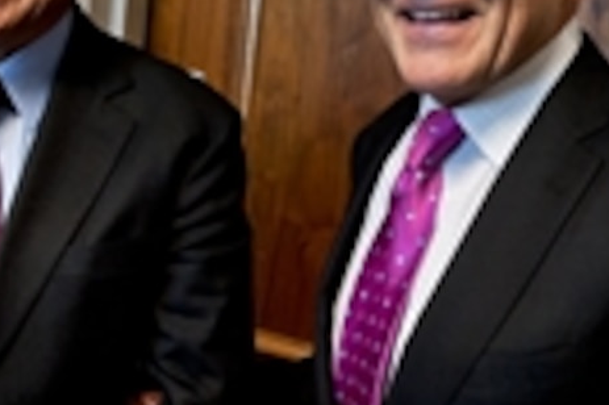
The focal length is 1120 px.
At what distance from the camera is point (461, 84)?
3.56 ft

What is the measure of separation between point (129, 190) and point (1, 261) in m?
0.15

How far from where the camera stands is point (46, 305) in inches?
44.0

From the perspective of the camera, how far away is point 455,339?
3.34ft

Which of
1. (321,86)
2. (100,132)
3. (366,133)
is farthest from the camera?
(321,86)

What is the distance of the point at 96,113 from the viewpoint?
1.19 meters

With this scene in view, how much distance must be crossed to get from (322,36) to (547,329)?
3.14 ft

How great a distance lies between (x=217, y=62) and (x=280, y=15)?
151mm

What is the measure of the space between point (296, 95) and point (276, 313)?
374mm

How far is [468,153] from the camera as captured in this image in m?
1.14

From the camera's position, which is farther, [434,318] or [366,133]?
[366,133]

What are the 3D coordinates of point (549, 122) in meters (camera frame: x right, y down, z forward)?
(0.23, -0.08, 1.06)

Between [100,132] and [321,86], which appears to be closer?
[100,132]

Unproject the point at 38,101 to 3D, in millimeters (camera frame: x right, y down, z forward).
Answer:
(-291, -110, 1211)

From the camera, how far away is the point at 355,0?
5.91 ft

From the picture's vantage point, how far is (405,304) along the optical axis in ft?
3.67

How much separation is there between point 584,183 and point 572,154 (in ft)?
0.11

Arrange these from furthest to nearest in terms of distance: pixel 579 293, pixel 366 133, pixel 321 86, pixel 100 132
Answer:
pixel 321 86 > pixel 366 133 > pixel 100 132 > pixel 579 293

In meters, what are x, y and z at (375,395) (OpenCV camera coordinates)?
(0.07, 0.19, 1.13)

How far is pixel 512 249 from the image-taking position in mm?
1017

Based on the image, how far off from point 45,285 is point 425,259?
383 mm

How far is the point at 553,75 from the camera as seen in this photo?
111 cm

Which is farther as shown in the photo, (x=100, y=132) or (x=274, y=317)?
(x=274, y=317)
